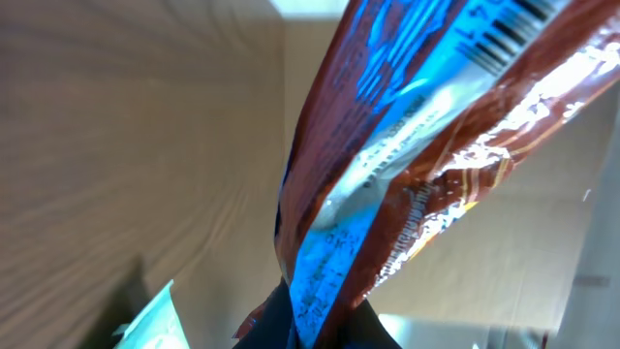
range to the spot at (578, 129) (inches) ... 28.2
the spot at (91, 226) depth (from camera) (inches) ... 7.4
camera depth of the spot at (59, 24) (inches) ... 6.3
the spot at (242, 112) to the spot at (35, 59) dist (inches) ... 12.9
the spot at (232, 232)-the spot at (35, 59) closer to camera ... spot at (35, 59)
the spot at (434, 290) observed depth (inches) ... 34.0
the spot at (242, 112) depth (from camera) (inches) ... 18.6
